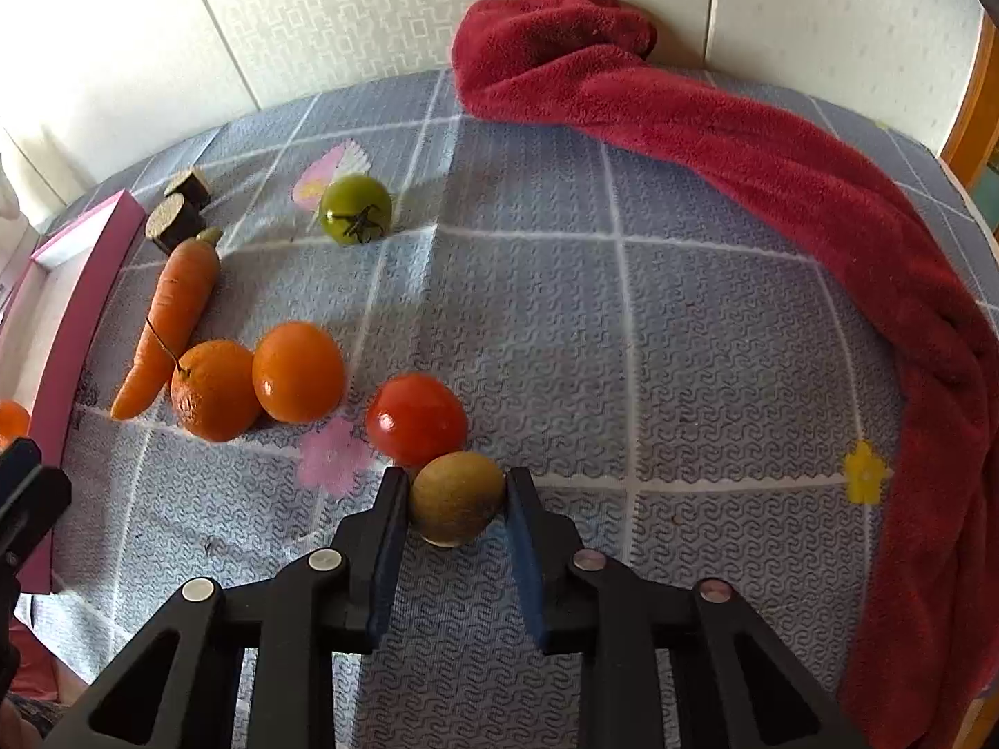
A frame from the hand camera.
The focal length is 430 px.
[request] Printing this photo line by line beginning at the top, would the green tomato at 355,206 start printing later than the pale yellow fruit at 458,489?
(A) no
(B) yes
[reply] A
[request] With a dark bar growing down from the image's top, would the green tomato at 355,206 stay uncovered longer than the pale yellow fruit at 458,489?
(A) no
(B) yes
[reply] A
[request] Scanning the photo from right to left, which object comes up first: the carrot or the red cherry tomato at 416,421?
(A) the red cherry tomato
(B) the carrot
[reply] A
[request] Imagine looking back at the camera from the far side of the scene. Would the carrot be on your left or right compared to the pale yellow fruit at 458,489?
(A) right
(B) left
[reply] A
